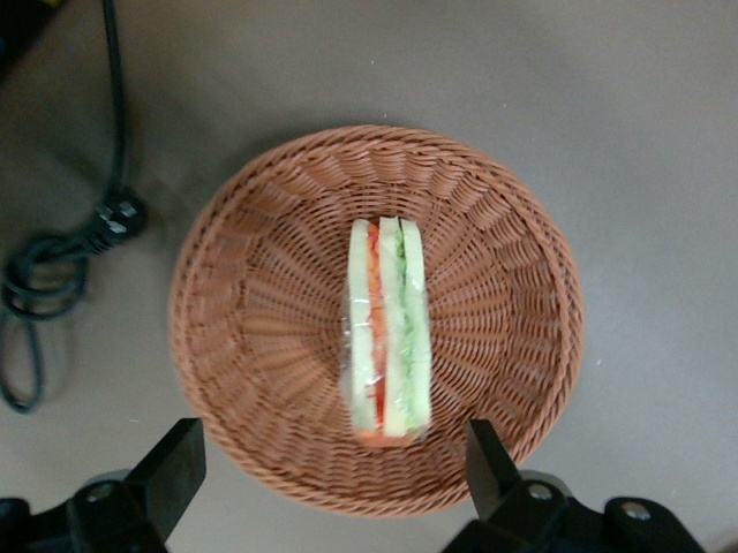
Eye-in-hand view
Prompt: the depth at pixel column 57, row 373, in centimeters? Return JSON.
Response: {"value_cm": 38.9}

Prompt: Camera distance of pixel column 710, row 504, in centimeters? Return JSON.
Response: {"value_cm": 40.3}

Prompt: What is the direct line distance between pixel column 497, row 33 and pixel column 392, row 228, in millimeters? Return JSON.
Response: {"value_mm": 160}

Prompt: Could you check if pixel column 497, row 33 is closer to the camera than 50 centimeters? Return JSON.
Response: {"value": true}

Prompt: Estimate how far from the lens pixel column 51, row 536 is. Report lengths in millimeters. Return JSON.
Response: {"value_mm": 97}

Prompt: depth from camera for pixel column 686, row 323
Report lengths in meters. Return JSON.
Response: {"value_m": 0.364}

